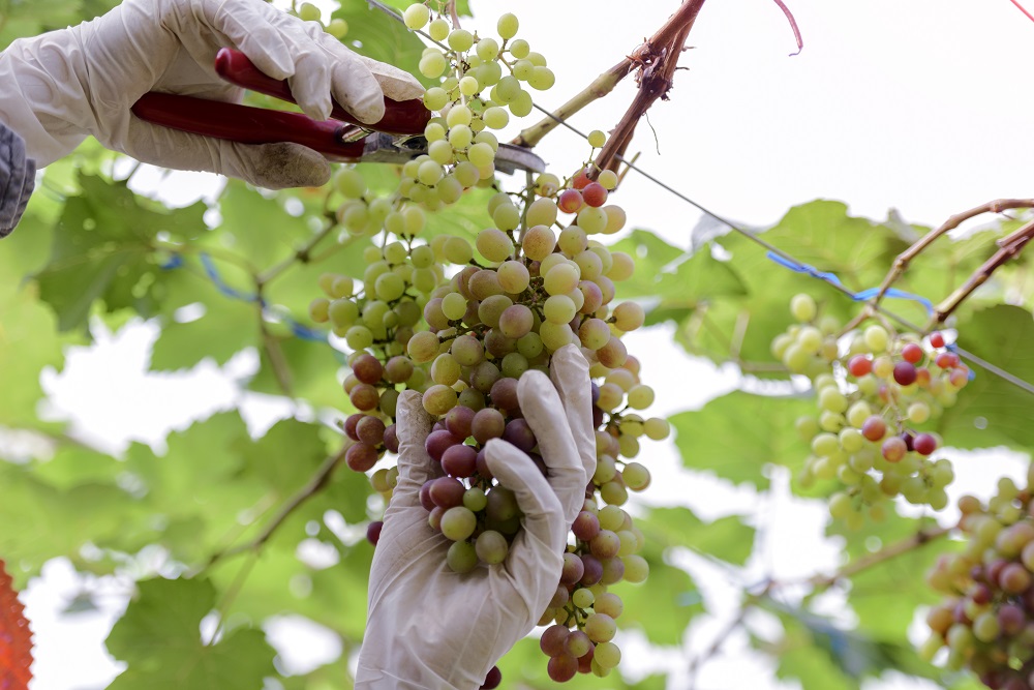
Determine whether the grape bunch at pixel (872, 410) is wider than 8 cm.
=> yes
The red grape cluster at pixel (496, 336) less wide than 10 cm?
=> no
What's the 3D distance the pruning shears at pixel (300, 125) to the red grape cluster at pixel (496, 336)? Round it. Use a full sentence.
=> The segment joining the pruning shears at pixel (300, 125) and the red grape cluster at pixel (496, 336) has a length of 14 cm.
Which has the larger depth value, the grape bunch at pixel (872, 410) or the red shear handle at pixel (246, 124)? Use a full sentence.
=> Checking the grape bunch at pixel (872, 410) against the red shear handle at pixel (246, 124), the farther from the camera turns out to be the grape bunch.
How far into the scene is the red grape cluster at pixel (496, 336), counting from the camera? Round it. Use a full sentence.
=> The red grape cluster at pixel (496, 336) is at a depth of 52 cm.
